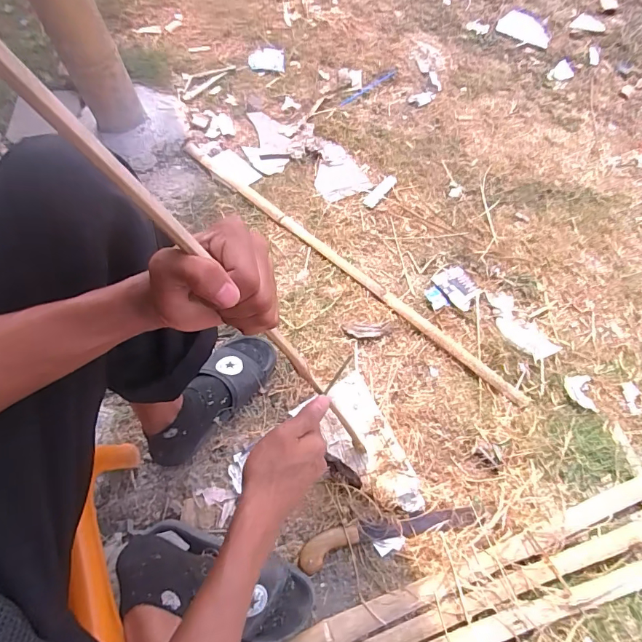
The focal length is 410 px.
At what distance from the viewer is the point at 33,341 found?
0.276 metres

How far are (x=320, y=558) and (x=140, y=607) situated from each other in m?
0.251

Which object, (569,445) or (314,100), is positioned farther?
(314,100)

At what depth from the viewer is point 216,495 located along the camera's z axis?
0.646 m

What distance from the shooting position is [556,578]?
24.23 inches

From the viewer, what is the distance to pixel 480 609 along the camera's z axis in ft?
1.932

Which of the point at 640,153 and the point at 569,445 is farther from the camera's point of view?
the point at 640,153

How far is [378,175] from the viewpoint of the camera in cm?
100.4

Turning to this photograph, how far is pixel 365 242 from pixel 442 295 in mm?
202

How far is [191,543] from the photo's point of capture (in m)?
0.571

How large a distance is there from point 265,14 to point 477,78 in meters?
0.681

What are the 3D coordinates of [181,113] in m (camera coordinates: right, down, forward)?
(-0.352, -0.525, 1.040)

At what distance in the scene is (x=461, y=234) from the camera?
3.050ft

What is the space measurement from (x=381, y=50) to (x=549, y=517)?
1.264 metres

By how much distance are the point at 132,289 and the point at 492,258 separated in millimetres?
802

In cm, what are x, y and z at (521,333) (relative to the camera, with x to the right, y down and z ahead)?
(40.0, 2.5, 82.1)

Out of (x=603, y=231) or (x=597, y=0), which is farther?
(x=597, y=0)

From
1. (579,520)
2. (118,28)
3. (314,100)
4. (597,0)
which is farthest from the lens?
(597,0)

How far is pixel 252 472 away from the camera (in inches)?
14.07

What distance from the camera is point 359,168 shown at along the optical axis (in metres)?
1.015

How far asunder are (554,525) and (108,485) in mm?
701

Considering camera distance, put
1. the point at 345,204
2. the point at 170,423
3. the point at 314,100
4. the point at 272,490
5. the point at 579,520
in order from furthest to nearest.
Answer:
the point at 314,100 > the point at 345,204 > the point at 579,520 > the point at 170,423 > the point at 272,490

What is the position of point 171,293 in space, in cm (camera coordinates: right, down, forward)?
(-9.3, -1.7, 25.7)
